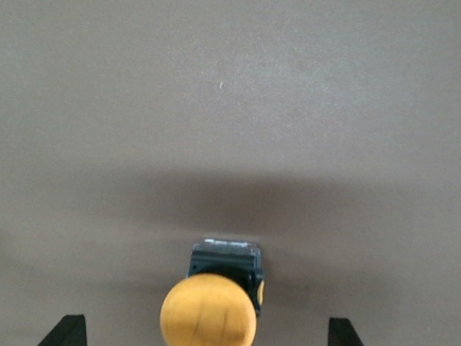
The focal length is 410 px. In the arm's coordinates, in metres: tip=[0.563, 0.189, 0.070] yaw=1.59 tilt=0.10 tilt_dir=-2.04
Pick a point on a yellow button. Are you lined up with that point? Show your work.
Yellow button: pixel (208, 320)
Going straight down, the gripper lands at: (211, 327)
Error right in the image ≈ -0.001 m
Error up in the image ≈ 0.002 m
Image right, in the arm's axes = (cos(yaw), sin(yaw)) = (cos(1.59), sin(1.59)) = (-0.019, 1.000)
Image up, in the arm's axes = (-sin(yaw), cos(yaw)) = (-1.000, -0.019)
Move = error right × image right + error up × image up = -0.001 × (-0.019, 1.000) + 0.002 × (-1.000, -0.019) = (-0.002, -0.001) m
New position = tip + move = (0.563, 0.189) + (-0.002, -0.001) = (0.561, 0.188) m
Length of the move = √((-0.002)² + (-0.001)²) = 0.002 m
Lined up (within 0.02 m)? 0.002 < 0.02, so yes
